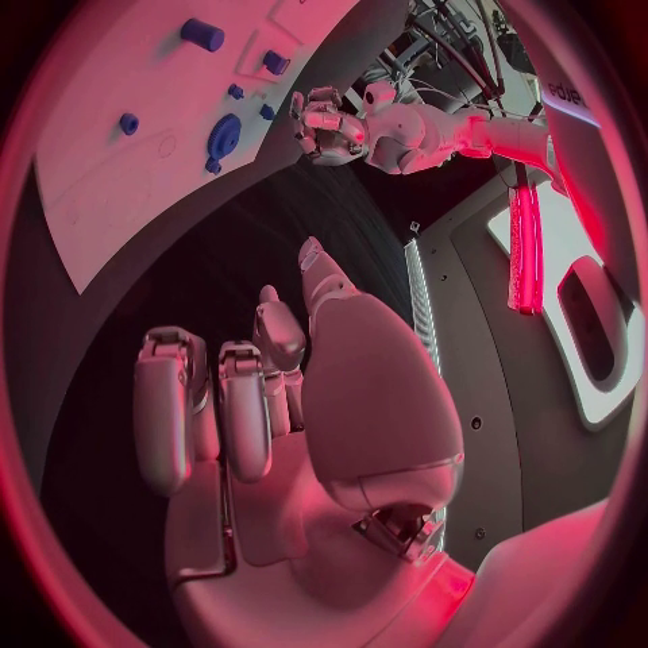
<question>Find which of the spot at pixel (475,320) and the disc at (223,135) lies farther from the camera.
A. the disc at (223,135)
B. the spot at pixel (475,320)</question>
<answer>B</answer>
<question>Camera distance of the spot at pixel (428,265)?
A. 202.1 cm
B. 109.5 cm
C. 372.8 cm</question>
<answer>A</answer>
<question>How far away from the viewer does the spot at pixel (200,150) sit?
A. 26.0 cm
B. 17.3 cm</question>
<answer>B</answer>
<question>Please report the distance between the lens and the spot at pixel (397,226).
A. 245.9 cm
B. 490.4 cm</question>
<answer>A</answer>
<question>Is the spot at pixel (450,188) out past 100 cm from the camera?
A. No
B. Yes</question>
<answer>B</answer>
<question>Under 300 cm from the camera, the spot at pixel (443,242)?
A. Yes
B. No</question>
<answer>A</answer>
